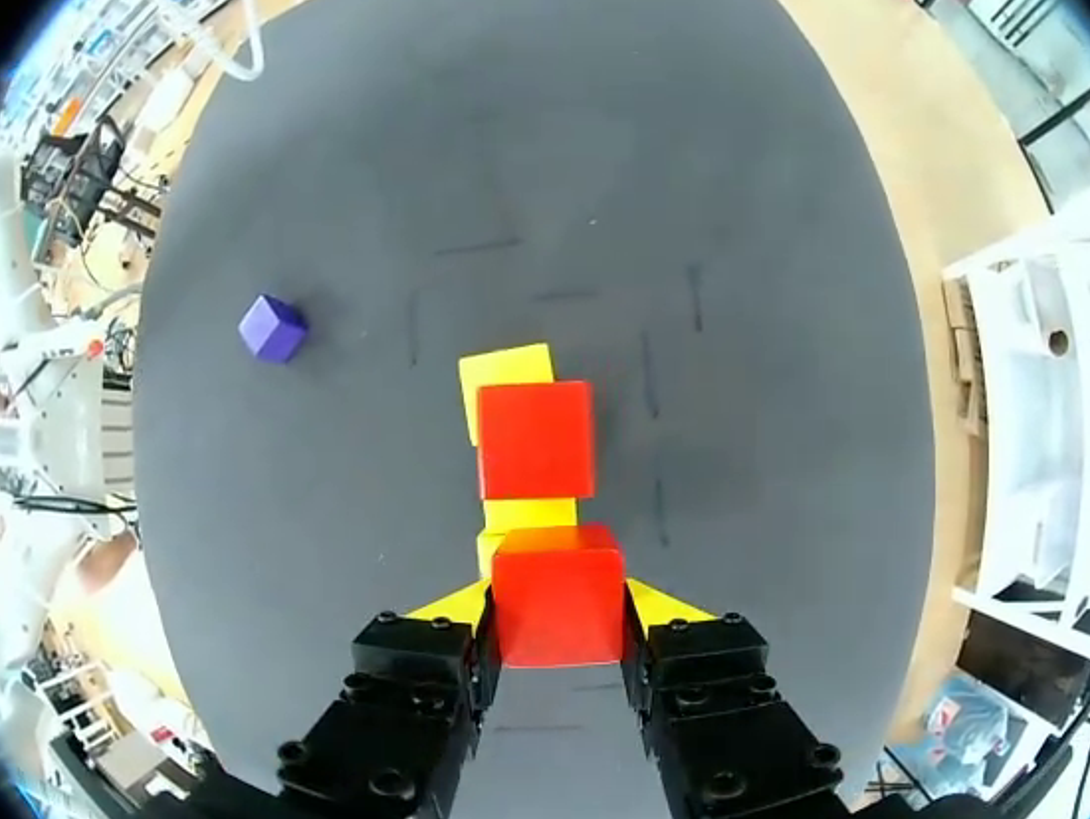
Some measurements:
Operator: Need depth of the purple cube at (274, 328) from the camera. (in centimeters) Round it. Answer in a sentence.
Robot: The purple cube at (274, 328) is at a depth of 20 cm.
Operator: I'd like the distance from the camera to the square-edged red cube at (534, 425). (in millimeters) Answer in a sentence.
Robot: The z-distance from the camera to the square-edged red cube at (534, 425) is 106 mm.
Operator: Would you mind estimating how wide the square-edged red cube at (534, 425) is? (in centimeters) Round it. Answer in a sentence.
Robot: The real-world width of the square-edged red cube at (534, 425) is close to 3 cm.
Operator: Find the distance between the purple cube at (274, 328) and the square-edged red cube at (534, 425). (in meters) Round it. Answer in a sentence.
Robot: The distance of the purple cube at (274, 328) from the square-edged red cube at (534, 425) is about 0.20 m.
